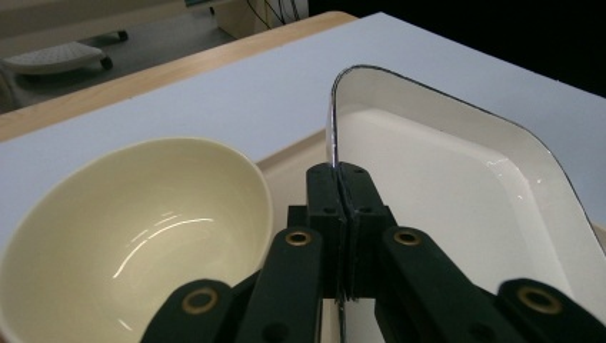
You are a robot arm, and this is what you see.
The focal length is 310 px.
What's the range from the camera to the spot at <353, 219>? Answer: approximately 6.9 cm
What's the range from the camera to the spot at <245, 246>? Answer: approximately 20.7 cm
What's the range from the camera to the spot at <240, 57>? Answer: approximately 43.9 cm
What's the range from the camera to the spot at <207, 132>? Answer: approximately 29.3 cm
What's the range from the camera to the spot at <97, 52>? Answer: approximately 148.6 cm
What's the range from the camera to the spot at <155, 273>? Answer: approximately 19.4 cm
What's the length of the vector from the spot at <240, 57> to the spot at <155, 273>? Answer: approximately 33.3 cm
